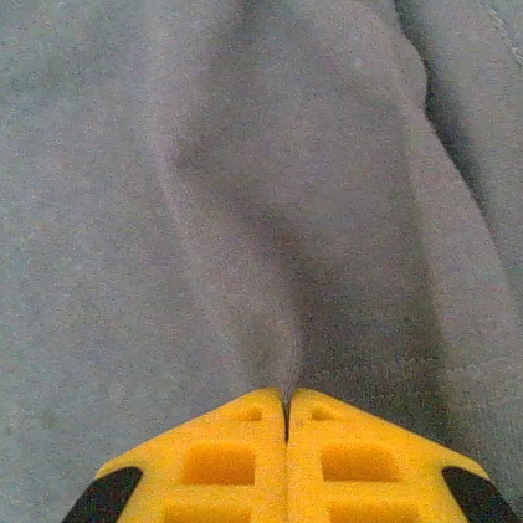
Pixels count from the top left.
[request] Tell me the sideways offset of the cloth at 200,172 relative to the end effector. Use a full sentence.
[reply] In the left-right direction, the cloth at 200,172 is displaced from the claw by 0.8 inches to the left.
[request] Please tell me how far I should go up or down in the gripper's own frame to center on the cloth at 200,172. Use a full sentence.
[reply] For the arm to point straight at the cloth at 200,172, its up/down shift in the gripper's own frame is 1.5 inches up.
